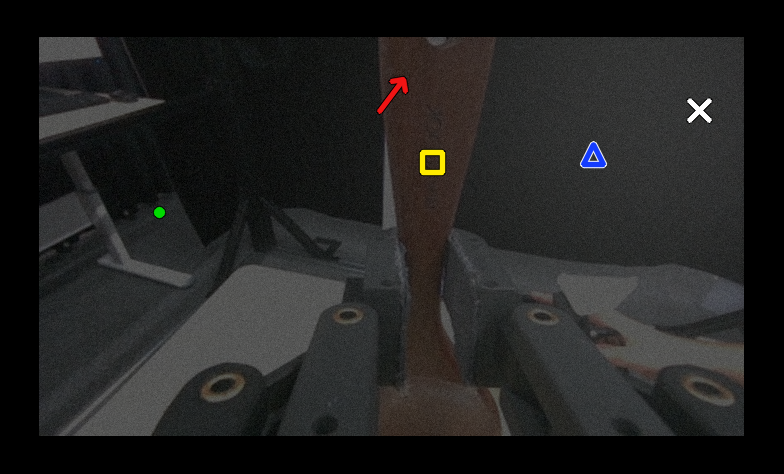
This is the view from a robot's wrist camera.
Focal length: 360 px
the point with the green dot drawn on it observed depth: 2.210 meters
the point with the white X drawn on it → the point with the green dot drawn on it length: 2.640 meters
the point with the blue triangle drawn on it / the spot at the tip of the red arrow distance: 1.415 meters
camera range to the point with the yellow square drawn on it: 0.087 meters
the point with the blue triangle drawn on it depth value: 1.272 meters
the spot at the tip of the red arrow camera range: 0.078 meters
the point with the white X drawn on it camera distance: 1.116 meters
